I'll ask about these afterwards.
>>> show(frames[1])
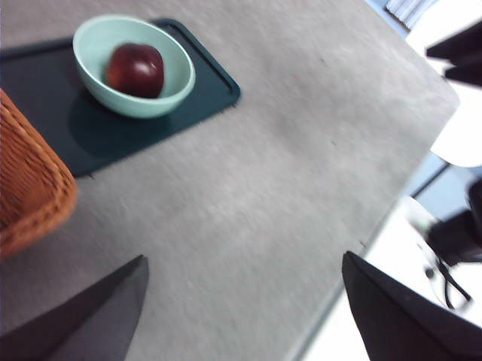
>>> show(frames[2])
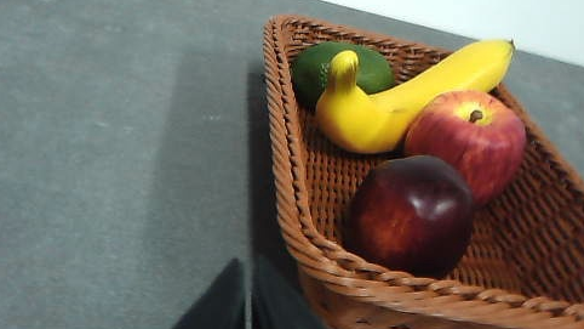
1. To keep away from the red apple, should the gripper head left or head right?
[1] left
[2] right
1
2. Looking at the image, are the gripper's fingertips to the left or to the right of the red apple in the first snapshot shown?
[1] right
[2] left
1
